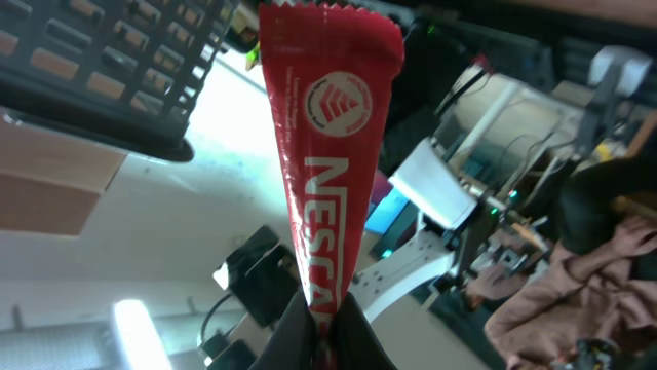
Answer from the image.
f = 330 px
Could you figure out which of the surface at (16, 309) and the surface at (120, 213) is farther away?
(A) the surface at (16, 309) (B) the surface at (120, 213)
B
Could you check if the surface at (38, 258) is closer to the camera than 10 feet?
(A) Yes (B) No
A
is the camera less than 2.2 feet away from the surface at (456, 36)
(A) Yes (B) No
A
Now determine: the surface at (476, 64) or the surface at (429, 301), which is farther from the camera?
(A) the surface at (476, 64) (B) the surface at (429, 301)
B
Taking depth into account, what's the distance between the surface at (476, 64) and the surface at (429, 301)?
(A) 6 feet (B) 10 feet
B
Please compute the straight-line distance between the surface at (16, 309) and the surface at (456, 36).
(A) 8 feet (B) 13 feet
A
